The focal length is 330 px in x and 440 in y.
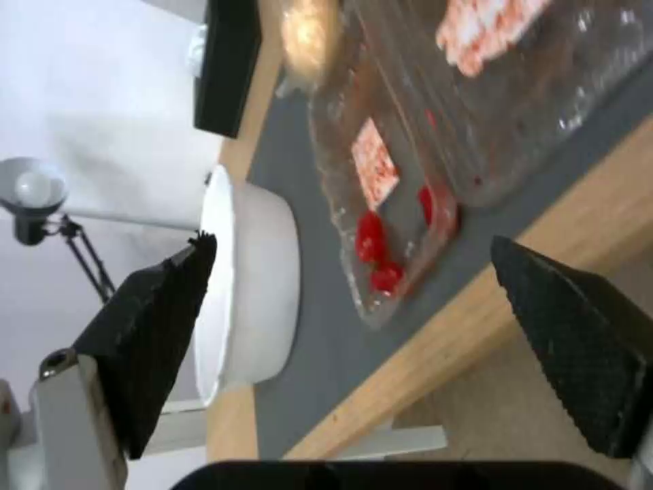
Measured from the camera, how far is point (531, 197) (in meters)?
0.178

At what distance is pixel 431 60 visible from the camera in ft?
0.792

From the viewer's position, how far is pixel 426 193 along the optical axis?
0.233m

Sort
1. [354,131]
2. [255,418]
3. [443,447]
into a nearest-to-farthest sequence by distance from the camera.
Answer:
[354,131]
[255,418]
[443,447]

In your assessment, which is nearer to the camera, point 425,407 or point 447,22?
point 447,22

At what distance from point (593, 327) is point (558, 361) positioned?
0.61 inches

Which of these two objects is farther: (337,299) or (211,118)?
(211,118)

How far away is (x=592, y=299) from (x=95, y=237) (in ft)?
3.886

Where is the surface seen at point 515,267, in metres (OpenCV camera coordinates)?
(0.062, 0.006, 0.109)

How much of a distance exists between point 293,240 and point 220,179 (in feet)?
0.424

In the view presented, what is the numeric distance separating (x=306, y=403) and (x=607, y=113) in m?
0.322

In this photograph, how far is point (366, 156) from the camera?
0.960ft

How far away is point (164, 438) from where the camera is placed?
94.5cm

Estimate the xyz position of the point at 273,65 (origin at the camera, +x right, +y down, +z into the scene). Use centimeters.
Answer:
(-9.1, -22.6, 55.6)

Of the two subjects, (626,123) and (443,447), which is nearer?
(626,123)

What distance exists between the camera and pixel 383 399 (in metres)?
0.268

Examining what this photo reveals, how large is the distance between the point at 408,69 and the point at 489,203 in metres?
0.112

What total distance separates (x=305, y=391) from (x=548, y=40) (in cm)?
32.1

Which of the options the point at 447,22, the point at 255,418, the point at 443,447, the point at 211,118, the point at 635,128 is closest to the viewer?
the point at 635,128

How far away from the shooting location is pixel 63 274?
3.446ft

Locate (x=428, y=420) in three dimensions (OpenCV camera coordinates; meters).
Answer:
(0.348, 0.451, 1.138)

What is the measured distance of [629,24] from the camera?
146 millimetres

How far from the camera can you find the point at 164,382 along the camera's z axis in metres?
0.087
